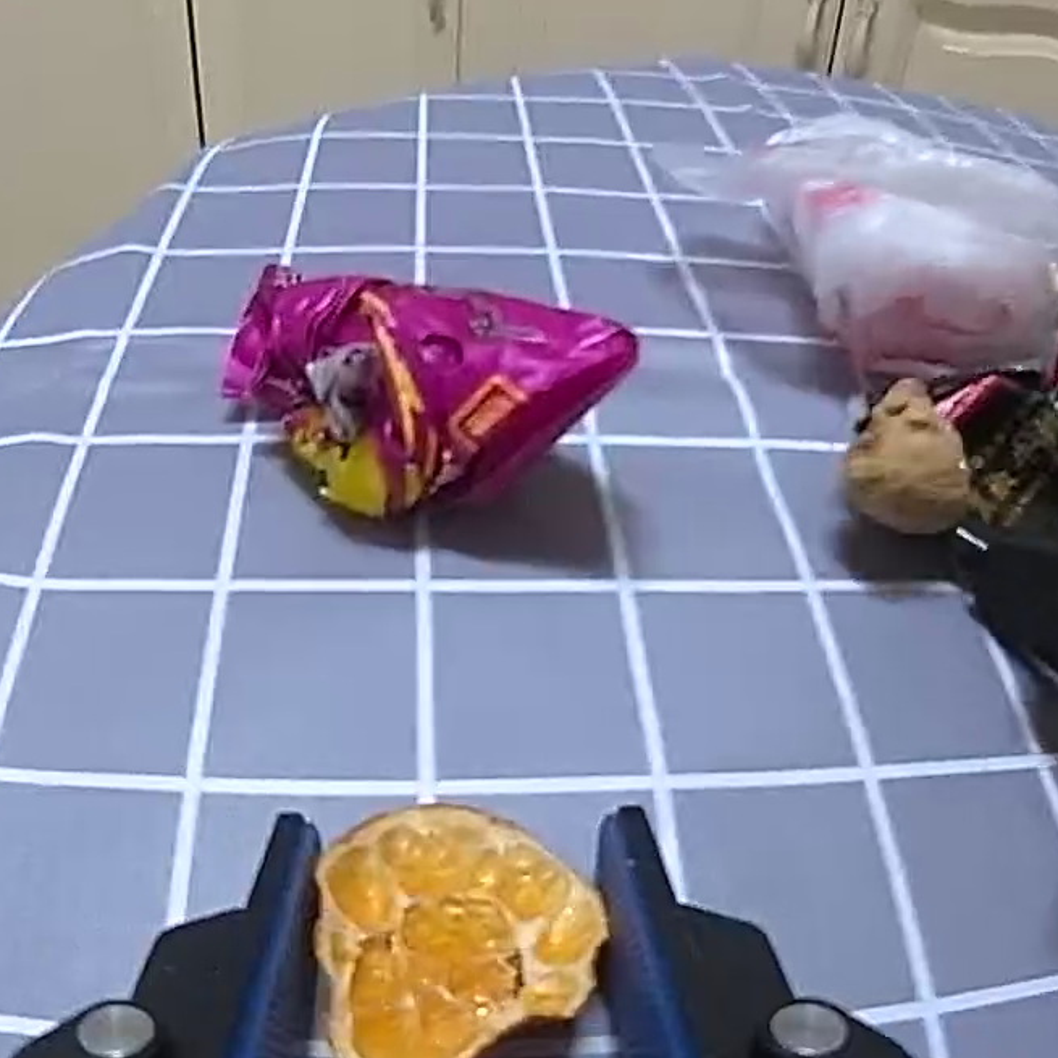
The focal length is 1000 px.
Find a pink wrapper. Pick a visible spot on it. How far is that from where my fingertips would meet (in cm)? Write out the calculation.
Where the fingertips would meet: pixel (451, 851), depth: about 13.1 cm
Pink wrapper: pixel (424, 394), depth: about 15.9 cm
Forward = object depth - fingertip depth = 15.9 - 13.1 = 2.8 cm
Right of the fingertips: about -0.5 cm
Down from the fingertips: about -6.7 cm
Total distance = sqrt(forward^2 + right^2 + down^2) = sqrt(2.8^2 + (-0.5)^2 + (-6.7)^2) = 7.3 cm
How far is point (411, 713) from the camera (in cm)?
14.8
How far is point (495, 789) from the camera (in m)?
0.139
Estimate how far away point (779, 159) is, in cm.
20.8
